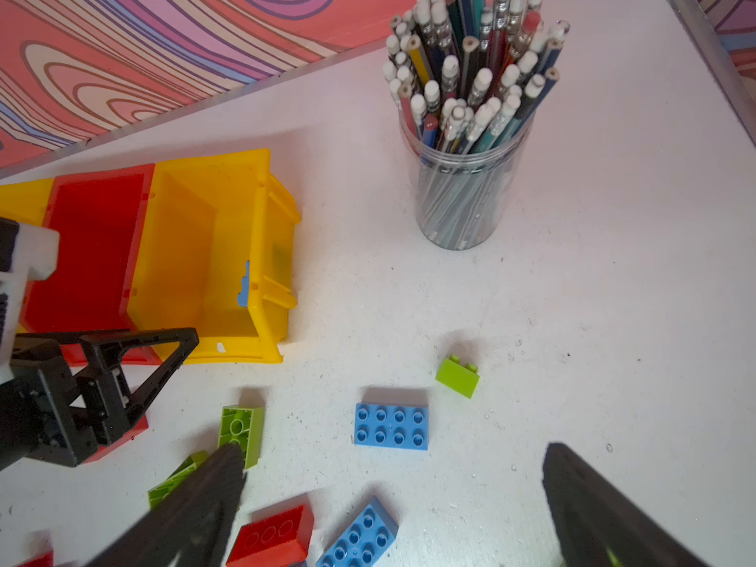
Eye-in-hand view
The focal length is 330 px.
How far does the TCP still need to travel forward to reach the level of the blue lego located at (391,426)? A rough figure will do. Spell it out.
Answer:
Thirteen centimetres.
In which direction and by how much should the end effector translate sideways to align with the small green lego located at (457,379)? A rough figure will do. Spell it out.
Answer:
Six centimetres to the right.
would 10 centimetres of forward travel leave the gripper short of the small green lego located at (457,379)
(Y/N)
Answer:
Y.
